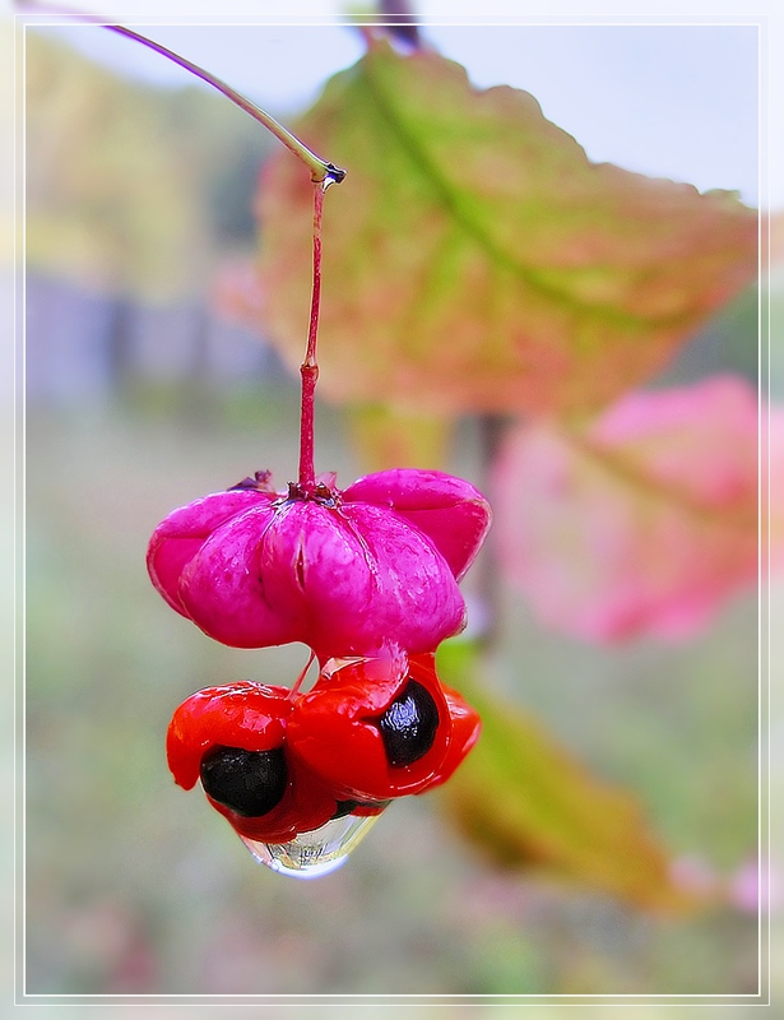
(1) Find the distance between the pink flower-like capsule located at (325,562) and the camera.
Solution: ~60 mm.
(2) Nearer to camera: the red-tinged leaf located at (485,249), or the red stem located at (310,355)?
Solution: The red stem.
(3) Tell me the actual length of the red stem located at (310,355).
Solution: ~12 mm.
(4) What size is the pink flower-like capsule located at (325,562) along its longest edge?
Solution: ~13 mm.
